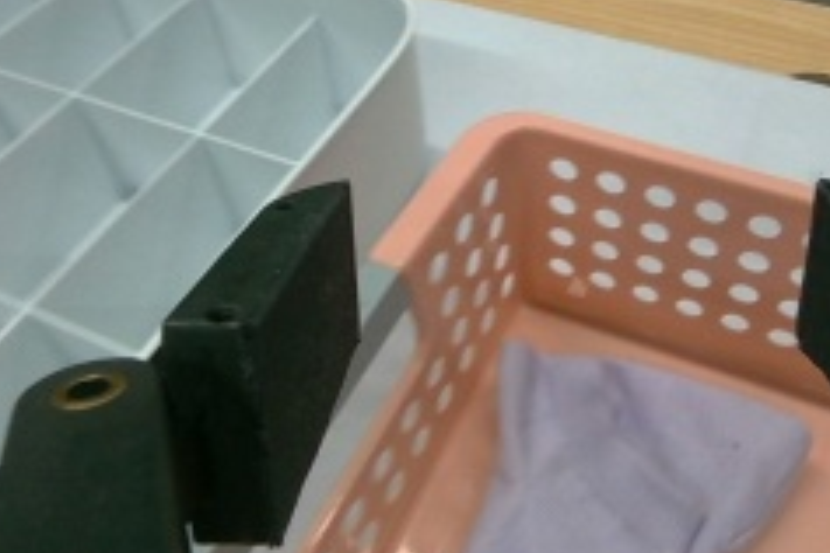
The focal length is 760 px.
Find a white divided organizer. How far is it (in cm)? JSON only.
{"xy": [47, 124], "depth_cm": 28.0}
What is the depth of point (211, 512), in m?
0.072
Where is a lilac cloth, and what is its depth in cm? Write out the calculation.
Pixel: (649, 463)
Edge pixels: (495, 473), (759, 530)
Span in pixels = √((759 − 495)² + (530 − 473)²) = 270 px
Actual span ≈ 7.4 cm
Distance from the camera = focal length × actual span ÷ span in pixels = 760 × 7.4 ÷ 270 = 20.8 cm
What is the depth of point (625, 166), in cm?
21.8
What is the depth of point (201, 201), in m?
0.276
